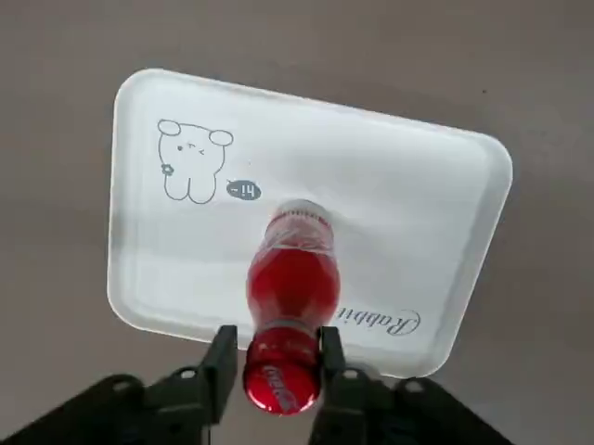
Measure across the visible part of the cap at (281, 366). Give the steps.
Actual span ≈ 2.9 cm
Edge pixels: (281, 327), (281, 413)
Apparent span = 413 - 327 = 86 px
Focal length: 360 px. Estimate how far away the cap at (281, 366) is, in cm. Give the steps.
Depth = focal length * actual span / apparent span = 360 * 2.9 / 86 = 12.1 cm
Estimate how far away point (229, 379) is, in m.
0.134
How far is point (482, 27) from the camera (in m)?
0.256
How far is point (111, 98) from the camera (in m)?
0.278
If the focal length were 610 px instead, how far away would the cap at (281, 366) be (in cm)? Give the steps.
Depth = focal length * actual span / apparent span = 610 * 2.9 / 86 = 20.6 cm
